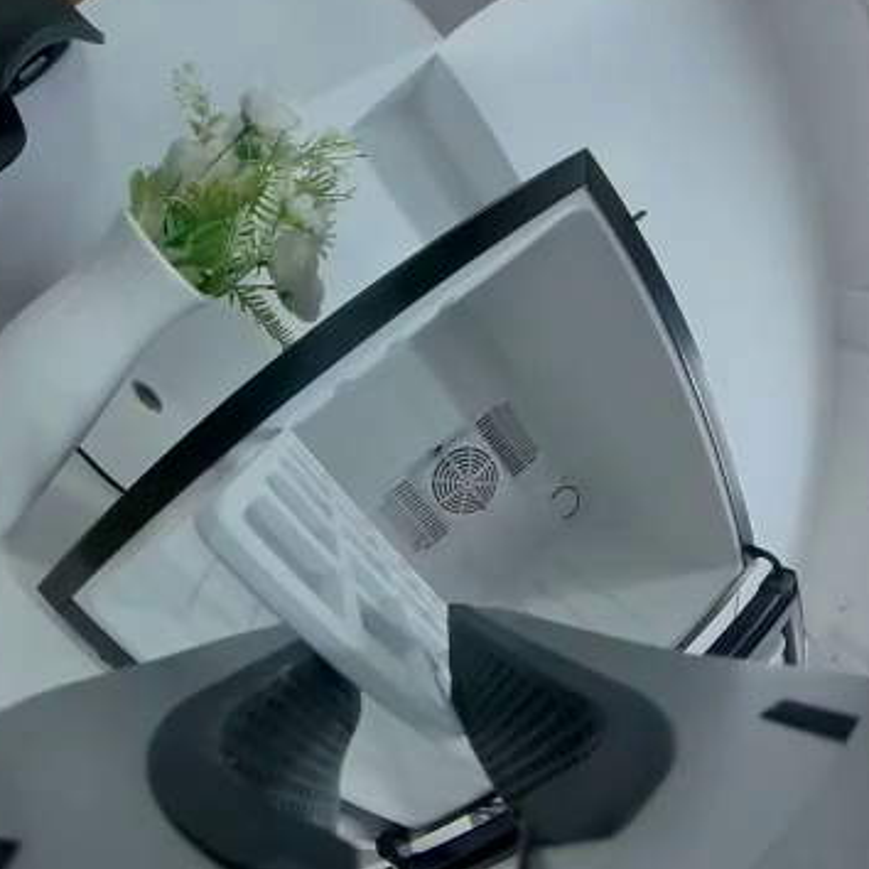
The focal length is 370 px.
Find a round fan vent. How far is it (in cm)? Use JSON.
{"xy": [470, 475], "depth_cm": 42.2}
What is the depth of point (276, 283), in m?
0.205
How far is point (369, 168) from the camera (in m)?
0.591
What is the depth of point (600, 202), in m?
0.192
